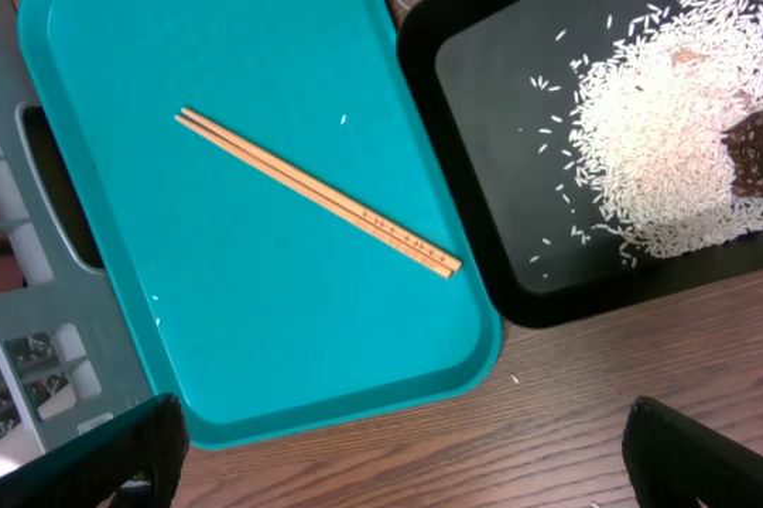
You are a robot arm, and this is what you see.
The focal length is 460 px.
### would 6 inches of forward travel leave the gripper short of the black tray at (512, 210)
[A] No
[B] Yes
B

### camera to the teal tray at (304, 333) distance pls
[A] 27.4 inches
[B] 3.3 inches
[C] 13.5 inches
[D] 6.7 inches
C

### need to line the fingers up with the teal tray at (304, 333), which way, left or right?
[A] left
[B] right
A

### What lateral offset separates the black tray at (512, 210) from the gripper's fingertips?
[A] left by 2.6 inches
[B] right by 2.6 inches
B

